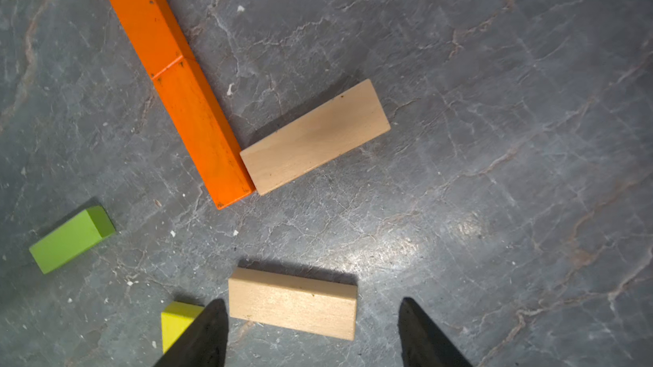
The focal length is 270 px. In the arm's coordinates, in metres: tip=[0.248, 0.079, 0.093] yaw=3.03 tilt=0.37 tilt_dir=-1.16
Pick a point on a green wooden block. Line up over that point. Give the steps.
Green wooden block: at (88, 228)
Where the gripper would land: (341, 227)
Offset right in the image ≈ -0.197 m
Offset up in the image ≈ -0.010 m
Image right, in the arm's axes = (cos(yaw), sin(yaw)) = (cos(3.03), sin(3.03)) = (-0.994, 0.111)
Image up, in the arm's axes = (-sin(yaw), cos(yaw)) = (-0.111, -0.994)
Move = offset right · image right + offset up · image up = -0.197 · (-0.994, 0.111) + (-0.010) · (-0.111, -0.994) = (0.197, -0.012) m
New position = tip + move = (0.248, 0.079) + (0.197, -0.012) = (0.445, 0.067) m
Distance to move = √(0.197² + (-0.012)²) = 0.197 m
Lined up already (within 0.02 m)? 0.197 ≥ 0.02, so no
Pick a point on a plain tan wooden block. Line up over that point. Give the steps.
Plain tan wooden block: at (300, 303)
Where the gripper would land: (341, 227)
Offset right in the image ≈ -0.025 m
Offset up in the image ≈ -0.047 m
Image right, in the arm's axes = (cos(yaw), sin(yaw)) = (cos(3.03), sin(3.03)) = (-0.994, 0.111)
Image up, in the arm's axes = (-sin(yaw), cos(yaw)) = (-0.111, -0.994)
Move = offset right · image right + offset up · image up = -0.025 · (-0.994, 0.111) + (-0.047) · (-0.111, -0.994) = (0.030, 0.044) m
New position = tip + move = (0.248, 0.079) + (0.030, 0.044) = (0.278, 0.123) m
Distance to move = √(0.030² + 0.044²) = 0.053 m
Lined up already (within 0.02 m)? 0.053 ≥ 0.02, so no
